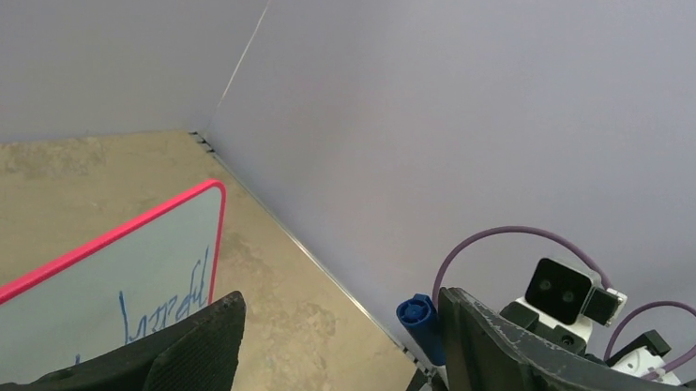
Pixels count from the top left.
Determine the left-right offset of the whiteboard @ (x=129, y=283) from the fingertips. Maybe 15.2 centimetres to the left.
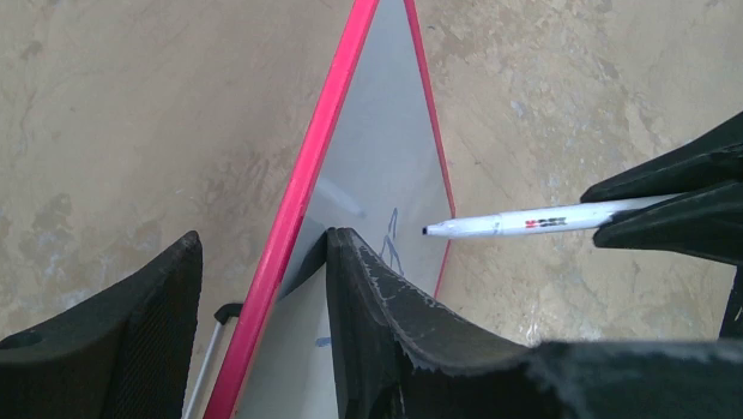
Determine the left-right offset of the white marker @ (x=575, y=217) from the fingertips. Maybe 11.5 centimetres to the right.
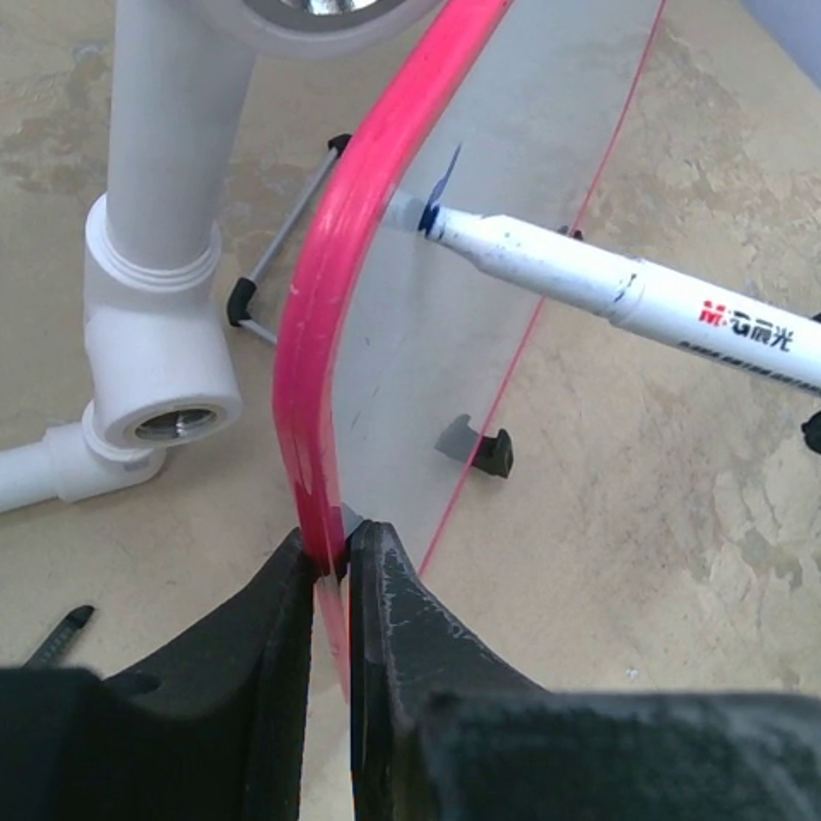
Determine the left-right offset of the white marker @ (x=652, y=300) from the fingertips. Maybe 4.4 centimetres to the right.
